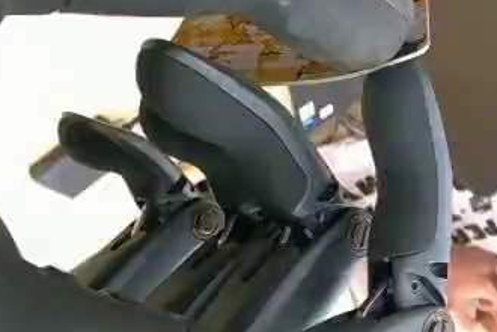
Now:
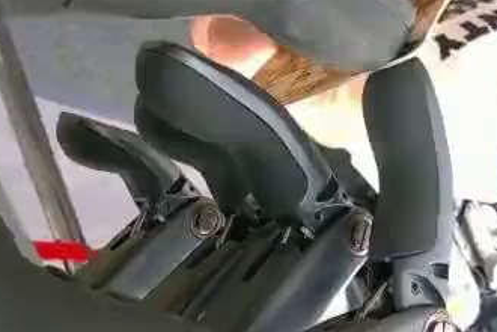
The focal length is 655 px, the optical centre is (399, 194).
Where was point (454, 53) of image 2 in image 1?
hidden
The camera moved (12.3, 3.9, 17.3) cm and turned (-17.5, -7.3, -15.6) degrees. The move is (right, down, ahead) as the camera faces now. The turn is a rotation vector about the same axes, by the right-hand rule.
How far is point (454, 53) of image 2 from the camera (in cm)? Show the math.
In image 1: hidden, so can't triangulate
Depth ≈ 89.3 cm
